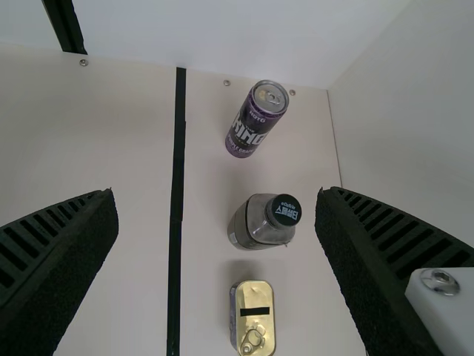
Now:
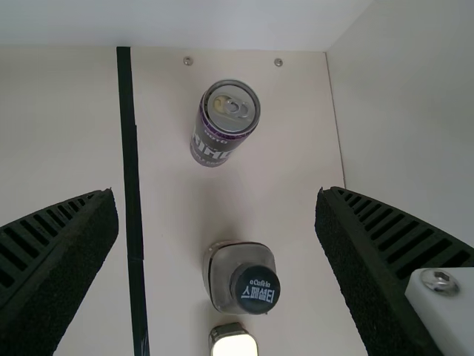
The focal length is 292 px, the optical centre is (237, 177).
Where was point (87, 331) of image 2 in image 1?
[131, 272]
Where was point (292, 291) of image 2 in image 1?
[299, 264]
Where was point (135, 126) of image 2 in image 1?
[185, 122]
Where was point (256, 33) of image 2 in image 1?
[279, 68]
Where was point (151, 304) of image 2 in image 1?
[185, 258]
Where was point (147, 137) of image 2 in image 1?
[193, 131]
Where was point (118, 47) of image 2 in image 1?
[177, 68]
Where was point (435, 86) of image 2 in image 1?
[405, 101]
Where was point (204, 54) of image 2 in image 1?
[238, 80]
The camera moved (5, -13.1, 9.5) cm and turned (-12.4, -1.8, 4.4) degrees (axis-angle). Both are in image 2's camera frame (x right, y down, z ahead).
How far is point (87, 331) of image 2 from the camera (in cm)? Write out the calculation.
Same point in image 1: (131, 272)
Lens distortion: small
With the camera's turn undone = (131, 272) rotated by (12.4, 1.8, -4.4) degrees = (151, 212)
Parallax in y = 212 - 331 = -119 px
Pixels from centre = 212 - 177 = 35 px
Depth = (focal length * move down - pixels from centre * move ahead) / parallax = (292 * (-13.1) - 35 * 9.5) / (-119) = (-3825.2 - 332.5) / (-119) = -4157.7 / (-119) = 34.9 cm
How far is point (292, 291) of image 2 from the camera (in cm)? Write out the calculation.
Same point in image 1: (299, 264)
Lens distortion: small
With the camera's turn undone = (299, 264) rotated by (12.4, 1.8, -4.4) degrees = (310, 194)
Parallax in y = 194 - 291 = -97 px
Pixels from centre = 194 - 177 = 17 px
Depth = (focal length * move down - pixels from centre * move ahead) / parallax = (292 * (-13.1) - 17 * 9.5) / (-97) = (-3825.2 - 161.5) / (-97) = -3986.7 / (-97) = 41.1 cm
